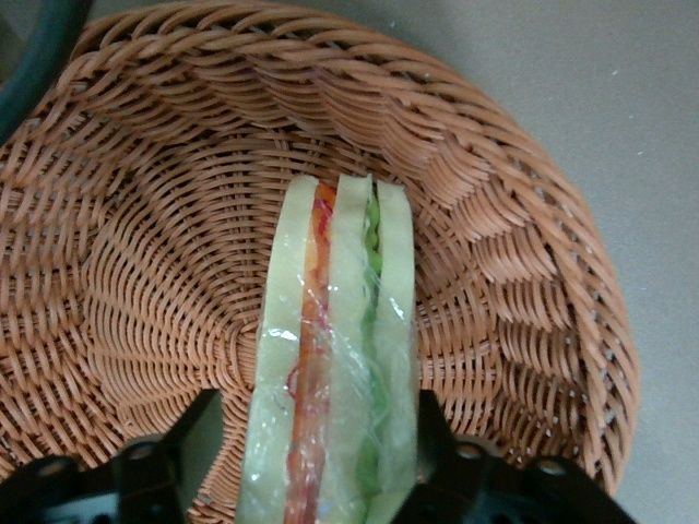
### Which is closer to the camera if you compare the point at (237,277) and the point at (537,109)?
The point at (537,109).

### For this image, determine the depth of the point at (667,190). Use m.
Approx. 0.171 meters.

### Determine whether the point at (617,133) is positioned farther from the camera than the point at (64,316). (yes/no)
No.

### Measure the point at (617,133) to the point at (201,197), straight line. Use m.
Approx. 0.178 meters.

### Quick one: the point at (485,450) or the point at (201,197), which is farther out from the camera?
The point at (201,197).

